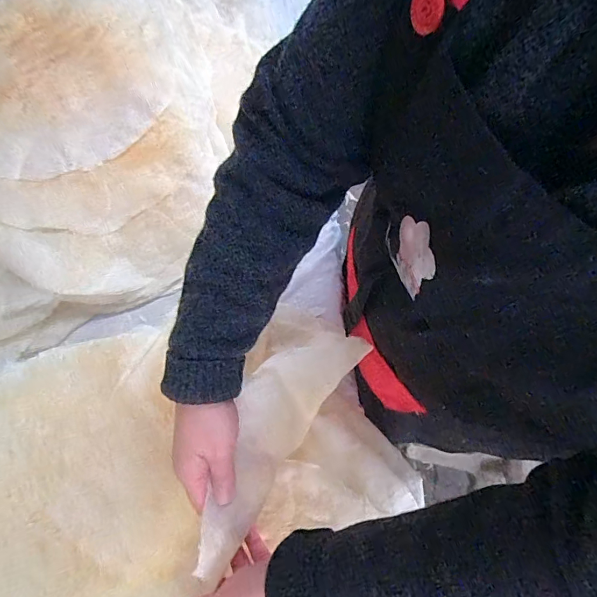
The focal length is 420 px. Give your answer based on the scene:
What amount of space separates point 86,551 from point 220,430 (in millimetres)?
251

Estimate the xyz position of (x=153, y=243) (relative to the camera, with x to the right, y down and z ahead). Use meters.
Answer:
(-0.199, -0.075, 0.581)

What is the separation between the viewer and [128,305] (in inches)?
22.69

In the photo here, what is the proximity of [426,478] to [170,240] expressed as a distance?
95.8cm

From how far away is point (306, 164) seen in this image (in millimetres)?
306

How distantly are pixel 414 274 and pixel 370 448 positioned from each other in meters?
0.320

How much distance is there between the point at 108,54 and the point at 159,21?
0.376 feet

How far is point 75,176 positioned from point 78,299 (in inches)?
6.16

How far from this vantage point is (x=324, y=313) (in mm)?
588

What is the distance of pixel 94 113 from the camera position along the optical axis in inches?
21.86

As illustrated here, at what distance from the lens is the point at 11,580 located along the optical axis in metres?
0.423

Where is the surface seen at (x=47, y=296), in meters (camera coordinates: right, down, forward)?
(-0.316, -0.003, 0.533)

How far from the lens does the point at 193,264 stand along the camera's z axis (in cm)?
32.6

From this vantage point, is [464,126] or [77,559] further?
[77,559]

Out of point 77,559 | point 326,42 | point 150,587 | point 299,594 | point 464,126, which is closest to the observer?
point 464,126

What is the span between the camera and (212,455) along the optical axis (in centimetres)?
33.3

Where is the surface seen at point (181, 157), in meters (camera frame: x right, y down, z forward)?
(-0.161, -0.195, 0.582)

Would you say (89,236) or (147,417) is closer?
(147,417)

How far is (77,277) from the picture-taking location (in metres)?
0.540

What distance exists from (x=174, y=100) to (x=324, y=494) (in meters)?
0.548

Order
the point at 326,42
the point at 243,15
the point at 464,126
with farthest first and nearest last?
the point at 243,15 → the point at 326,42 → the point at 464,126

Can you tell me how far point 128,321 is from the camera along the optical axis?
575 mm

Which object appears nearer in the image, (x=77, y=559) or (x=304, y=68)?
(x=304, y=68)
